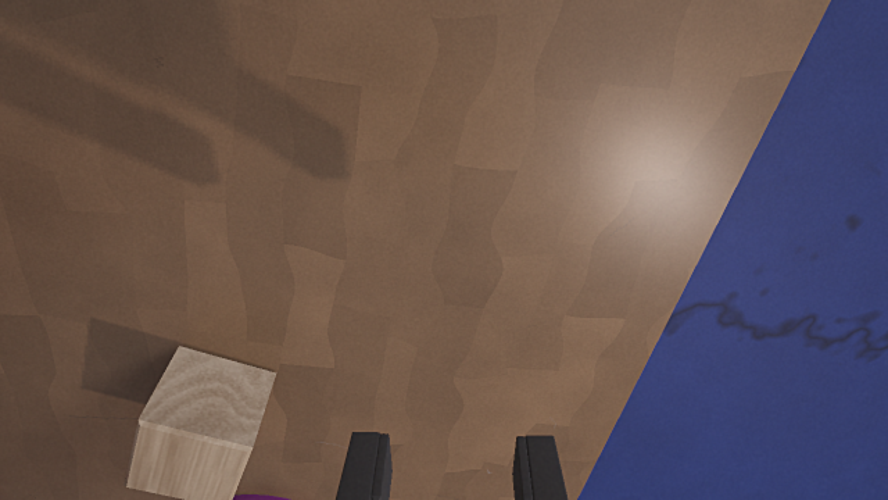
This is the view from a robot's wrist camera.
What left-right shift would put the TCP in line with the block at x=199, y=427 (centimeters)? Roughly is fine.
Left: 8 cm.
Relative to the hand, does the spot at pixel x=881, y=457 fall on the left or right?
Right.
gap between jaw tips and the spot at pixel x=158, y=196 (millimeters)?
116 mm.
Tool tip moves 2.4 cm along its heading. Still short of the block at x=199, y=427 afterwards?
Yes.
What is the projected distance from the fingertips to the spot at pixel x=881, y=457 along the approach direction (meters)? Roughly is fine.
0.08 m.
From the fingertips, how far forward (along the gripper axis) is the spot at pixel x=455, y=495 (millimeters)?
73 mm.
